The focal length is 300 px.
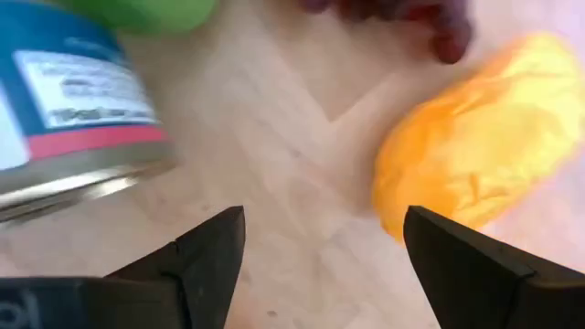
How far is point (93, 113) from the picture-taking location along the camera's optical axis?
0.259ft

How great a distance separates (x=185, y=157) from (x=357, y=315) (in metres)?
0.12

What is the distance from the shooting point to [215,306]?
0.254 ft

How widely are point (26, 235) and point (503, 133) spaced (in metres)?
0.19

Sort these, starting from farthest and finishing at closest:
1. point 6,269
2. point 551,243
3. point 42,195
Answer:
point 551,243 → point 6,269 → point 42,195

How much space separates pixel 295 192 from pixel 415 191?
0.06m

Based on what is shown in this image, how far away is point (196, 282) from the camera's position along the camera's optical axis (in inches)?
2.57

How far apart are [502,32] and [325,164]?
121 millimetres

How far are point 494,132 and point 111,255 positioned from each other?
163 mm

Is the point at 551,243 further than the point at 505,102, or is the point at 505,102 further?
the point at 551,243

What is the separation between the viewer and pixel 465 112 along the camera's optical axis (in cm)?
10.6

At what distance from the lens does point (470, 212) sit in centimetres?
10.7

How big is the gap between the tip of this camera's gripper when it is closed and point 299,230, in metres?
0.04

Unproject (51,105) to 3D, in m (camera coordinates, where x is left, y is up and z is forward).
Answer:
(0.060, 0.015, 0.072)

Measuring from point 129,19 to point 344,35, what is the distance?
0.298 feet

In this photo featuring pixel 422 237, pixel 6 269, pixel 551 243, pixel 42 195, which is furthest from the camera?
pixel 551 243

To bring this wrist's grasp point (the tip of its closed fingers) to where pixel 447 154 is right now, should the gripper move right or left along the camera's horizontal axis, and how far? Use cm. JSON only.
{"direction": "right", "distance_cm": 4.4}

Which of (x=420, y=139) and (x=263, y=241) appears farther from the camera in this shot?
(x=263, y=241)

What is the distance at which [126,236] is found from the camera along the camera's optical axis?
12.8cm

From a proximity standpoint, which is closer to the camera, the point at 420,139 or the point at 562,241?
the point at 420,139

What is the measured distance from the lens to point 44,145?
6.9 cm

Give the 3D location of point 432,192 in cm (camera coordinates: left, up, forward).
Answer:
(-5.1, -0.9, 10.8)

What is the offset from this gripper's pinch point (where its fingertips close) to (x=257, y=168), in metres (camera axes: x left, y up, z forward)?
(0.028, 0.018, 0.028)

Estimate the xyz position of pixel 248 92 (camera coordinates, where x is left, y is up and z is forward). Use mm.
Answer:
(21, 34, 133)

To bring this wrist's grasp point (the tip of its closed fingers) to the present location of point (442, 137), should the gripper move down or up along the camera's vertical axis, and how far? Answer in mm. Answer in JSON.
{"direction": "up", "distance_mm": 29}

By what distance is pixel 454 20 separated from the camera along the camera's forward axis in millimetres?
111

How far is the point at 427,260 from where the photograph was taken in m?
0.09
